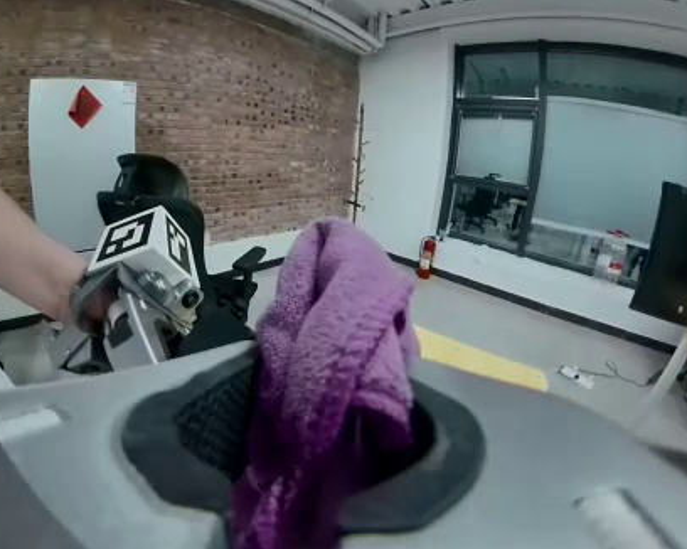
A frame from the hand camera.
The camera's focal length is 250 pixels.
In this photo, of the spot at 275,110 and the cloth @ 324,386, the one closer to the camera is the cloth @ 324,386.
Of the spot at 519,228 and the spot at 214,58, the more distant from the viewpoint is the spot at 519,228.
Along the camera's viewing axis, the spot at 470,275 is 2.46 metres out.
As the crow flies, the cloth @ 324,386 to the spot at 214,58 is 2.23 metres.
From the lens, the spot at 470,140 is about 2.31 metres away.
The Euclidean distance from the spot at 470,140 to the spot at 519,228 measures 1.00 metres.
